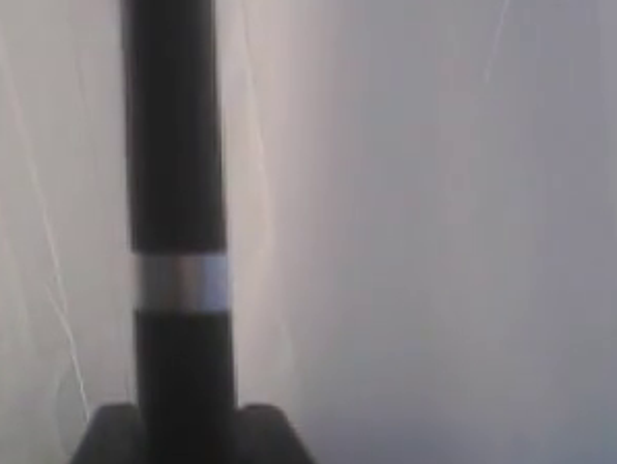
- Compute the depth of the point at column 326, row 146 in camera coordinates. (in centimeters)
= 76.7
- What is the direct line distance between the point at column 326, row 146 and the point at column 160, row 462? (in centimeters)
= 67.4
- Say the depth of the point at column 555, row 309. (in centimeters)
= 76.3
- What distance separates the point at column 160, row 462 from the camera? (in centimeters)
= 10.0
